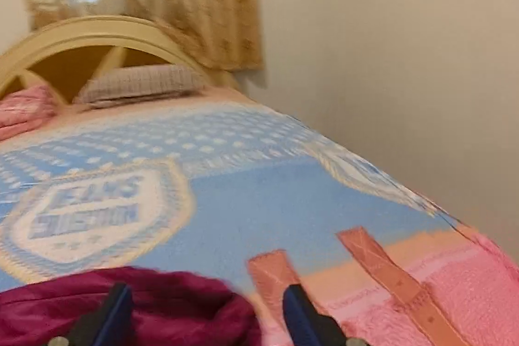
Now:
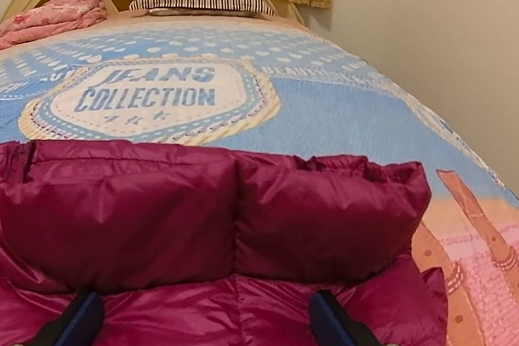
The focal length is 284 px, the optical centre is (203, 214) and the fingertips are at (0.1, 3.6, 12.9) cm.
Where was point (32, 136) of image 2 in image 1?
out of view
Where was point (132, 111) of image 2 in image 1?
[72, 237]
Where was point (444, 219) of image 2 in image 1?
[338, 282]
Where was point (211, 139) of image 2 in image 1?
[132, 258]
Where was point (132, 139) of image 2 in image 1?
[71, 265]
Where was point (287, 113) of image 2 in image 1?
[198, 215]
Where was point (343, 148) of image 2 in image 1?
[247, 238]
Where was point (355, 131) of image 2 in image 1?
[261, 214]
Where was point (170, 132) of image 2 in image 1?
[101, 255]
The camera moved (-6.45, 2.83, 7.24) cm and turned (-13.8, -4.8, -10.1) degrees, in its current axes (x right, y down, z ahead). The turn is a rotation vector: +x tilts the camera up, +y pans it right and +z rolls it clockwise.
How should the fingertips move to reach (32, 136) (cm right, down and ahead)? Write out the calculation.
In image 1: out of view, so can't triangulate
Estimated depth ~ 26.0 cm
Right of the camera ~ -18.7 cm
Down from the camera ~ -8.6 cm
From the fingertips = (right, down, depth) - fingertips = (-18.7, -8.6, 26.0) - (0.1, 3.6, 12.9) = (-18.8, -12.2, 13.1) cm
Would closing now pinch that exact spot? no
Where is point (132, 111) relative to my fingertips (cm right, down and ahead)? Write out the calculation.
In image 1: (72, 237)
Lens distortion: too large to triangulate
Estimated depth ~ 29.2 cm
Right of the camera ~ -7.8 cm
Down from the camera ~ -11.4 cm
From the fingertips = (right, down, depth) - fingertips = (-7.8, -11.4, 29.2) - (0.1, 3.6, 12.9) = (-7.9, -15.0, 16.3) cm
Would closing now pinch that exact spot? no
